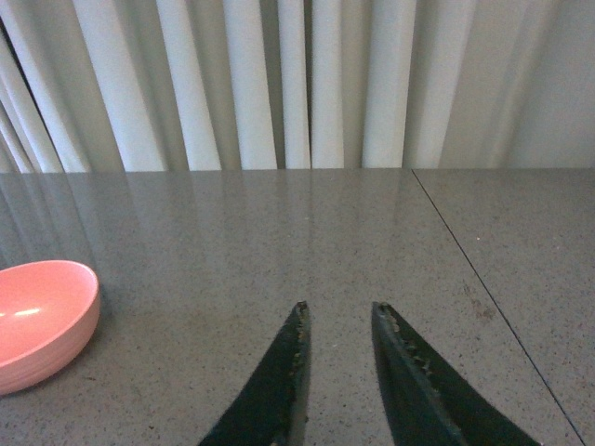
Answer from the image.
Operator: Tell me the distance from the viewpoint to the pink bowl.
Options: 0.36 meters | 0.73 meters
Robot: 0.36 meters
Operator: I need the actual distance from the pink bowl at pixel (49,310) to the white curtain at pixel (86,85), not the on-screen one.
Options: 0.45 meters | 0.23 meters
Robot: 0.45 meters
